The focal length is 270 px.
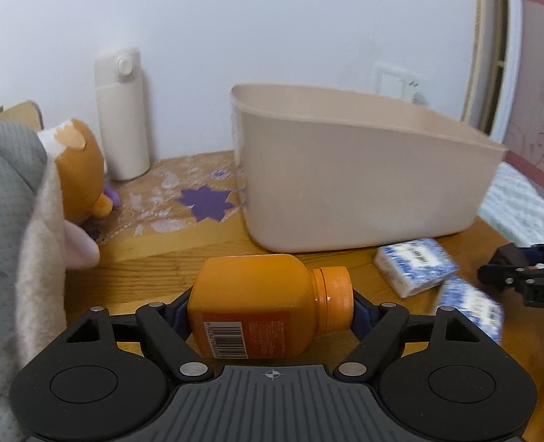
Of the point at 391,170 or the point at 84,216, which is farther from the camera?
the point at 84,216

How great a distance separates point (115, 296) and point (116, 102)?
0.767 ft

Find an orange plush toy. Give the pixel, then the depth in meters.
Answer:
[79,178], 0.204 meters

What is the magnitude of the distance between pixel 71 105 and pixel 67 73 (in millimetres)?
51

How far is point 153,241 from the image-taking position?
23.5 cm

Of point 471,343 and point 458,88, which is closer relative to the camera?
point 471,343

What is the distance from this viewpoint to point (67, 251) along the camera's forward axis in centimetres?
15.9

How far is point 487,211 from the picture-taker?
0.345 metres

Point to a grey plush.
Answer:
(11,243)

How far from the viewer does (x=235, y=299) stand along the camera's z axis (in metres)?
0.106

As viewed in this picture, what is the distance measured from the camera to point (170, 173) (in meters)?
0.353

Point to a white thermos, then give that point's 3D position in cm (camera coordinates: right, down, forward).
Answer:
[121,116], at (-18.9, -13.2, 28.2)

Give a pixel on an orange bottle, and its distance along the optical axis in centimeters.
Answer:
(252,297), 10.6 centimeters

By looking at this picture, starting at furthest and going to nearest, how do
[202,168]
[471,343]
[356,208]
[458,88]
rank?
1. [458,88]
2. [202,168]
3. [356,208]
4. [471,343]

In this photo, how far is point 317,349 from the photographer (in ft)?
0.516

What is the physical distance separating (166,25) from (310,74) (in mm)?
251

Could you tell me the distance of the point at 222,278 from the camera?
0.383 ft

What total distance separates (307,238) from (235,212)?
3.89 inches

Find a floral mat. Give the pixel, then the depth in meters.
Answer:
(187, 207), 0.287 meters

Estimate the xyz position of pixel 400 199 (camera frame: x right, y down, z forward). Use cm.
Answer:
(10.4, -1.8, 20.0)

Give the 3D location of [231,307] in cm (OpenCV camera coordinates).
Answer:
(-1.6, 3.4, 10.3)

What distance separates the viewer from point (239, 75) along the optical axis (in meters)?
0.373

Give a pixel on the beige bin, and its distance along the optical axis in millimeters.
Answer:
(346, 192), 187 millimeters
